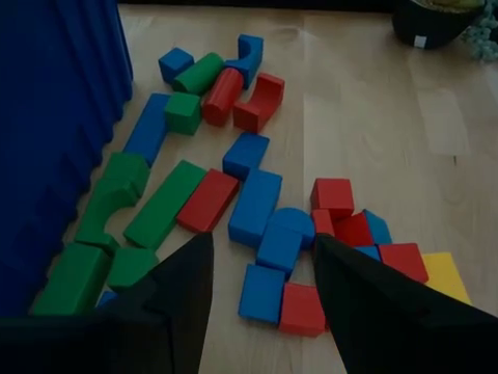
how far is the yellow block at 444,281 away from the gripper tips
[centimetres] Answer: 21.5
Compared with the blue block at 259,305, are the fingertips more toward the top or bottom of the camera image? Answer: top
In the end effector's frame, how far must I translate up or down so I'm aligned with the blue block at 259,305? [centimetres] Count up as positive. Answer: -10.6
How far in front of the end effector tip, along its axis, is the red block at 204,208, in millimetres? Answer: 174
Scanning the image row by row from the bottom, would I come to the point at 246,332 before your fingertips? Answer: yes
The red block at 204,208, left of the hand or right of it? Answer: left
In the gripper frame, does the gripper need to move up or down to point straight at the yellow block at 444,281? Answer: down
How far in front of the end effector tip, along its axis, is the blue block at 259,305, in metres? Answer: 0.103
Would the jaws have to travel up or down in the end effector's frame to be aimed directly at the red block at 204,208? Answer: down
